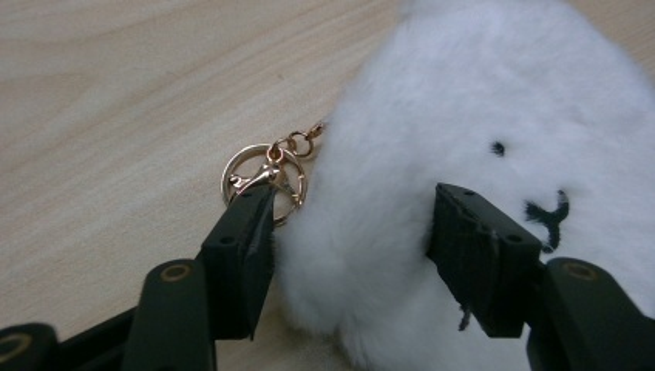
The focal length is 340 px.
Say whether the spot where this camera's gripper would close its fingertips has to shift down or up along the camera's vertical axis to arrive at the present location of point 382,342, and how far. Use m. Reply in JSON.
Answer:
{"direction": "down", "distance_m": 0.038}

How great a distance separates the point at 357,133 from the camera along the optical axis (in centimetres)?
10.3

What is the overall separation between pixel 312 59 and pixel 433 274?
0.285 feet

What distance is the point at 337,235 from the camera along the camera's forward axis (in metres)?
0.093

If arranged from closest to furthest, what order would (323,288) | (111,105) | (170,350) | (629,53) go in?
(170,350), (323,288), (111,105), (629,53)

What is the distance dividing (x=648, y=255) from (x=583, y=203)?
0.139ft

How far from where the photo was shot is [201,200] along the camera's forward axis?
113mm

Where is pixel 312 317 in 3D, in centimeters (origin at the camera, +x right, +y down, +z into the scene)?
(-0.4, 3.7, 9.3)

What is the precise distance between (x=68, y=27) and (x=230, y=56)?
0.183 ft

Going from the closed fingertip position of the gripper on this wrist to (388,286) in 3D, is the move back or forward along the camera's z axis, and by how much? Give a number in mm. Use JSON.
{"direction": "back", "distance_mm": 17}

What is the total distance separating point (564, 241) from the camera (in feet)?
0.372

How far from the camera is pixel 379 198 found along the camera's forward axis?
0.097m

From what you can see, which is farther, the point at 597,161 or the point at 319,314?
the point at 597,161

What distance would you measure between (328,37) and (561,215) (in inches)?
4.18

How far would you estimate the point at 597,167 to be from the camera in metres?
0.122

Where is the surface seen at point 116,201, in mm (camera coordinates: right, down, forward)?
(-69, 6, 109)

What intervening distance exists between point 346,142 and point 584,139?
93 mm

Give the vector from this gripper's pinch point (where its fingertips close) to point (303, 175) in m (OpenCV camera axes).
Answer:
(-0.018, -0.010, 0.001)

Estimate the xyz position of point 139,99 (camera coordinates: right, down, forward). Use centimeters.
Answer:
(-6.4, -2.9, 11.5)

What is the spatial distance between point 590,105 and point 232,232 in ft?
0.459

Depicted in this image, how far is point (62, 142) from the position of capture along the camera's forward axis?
11.0cm

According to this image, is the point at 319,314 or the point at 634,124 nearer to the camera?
the point at 319,314

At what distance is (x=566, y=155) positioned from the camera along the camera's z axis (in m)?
0.121

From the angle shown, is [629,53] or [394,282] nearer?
[394,282]

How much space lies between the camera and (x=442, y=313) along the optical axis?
0.098 metres

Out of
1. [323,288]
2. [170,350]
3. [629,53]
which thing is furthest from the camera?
[629,53]

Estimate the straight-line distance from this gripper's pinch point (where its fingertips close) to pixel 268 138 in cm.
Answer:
4.0
